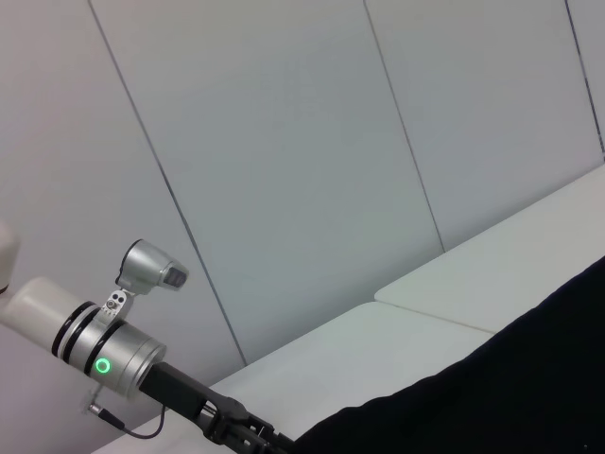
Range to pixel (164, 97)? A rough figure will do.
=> 0.78 m
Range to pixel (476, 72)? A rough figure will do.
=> 0.97 m
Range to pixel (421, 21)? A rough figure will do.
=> 0.92 m
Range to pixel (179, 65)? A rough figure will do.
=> 0.78 m
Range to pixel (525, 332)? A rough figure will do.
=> 0.61 m
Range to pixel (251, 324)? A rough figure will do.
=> 0.87 m
